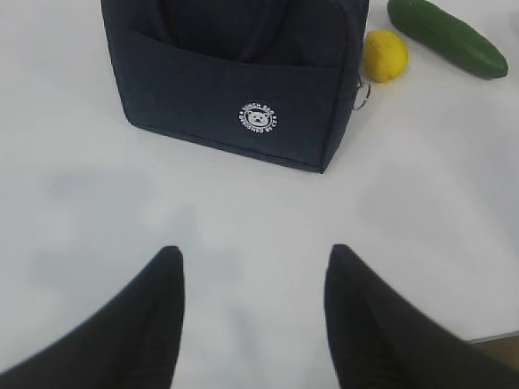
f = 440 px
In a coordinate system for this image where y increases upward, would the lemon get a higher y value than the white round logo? Yes.
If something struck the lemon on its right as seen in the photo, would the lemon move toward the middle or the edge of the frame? The middle.
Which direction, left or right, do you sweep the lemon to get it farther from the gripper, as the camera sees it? Right.
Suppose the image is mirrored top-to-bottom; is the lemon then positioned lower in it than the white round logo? Yes.
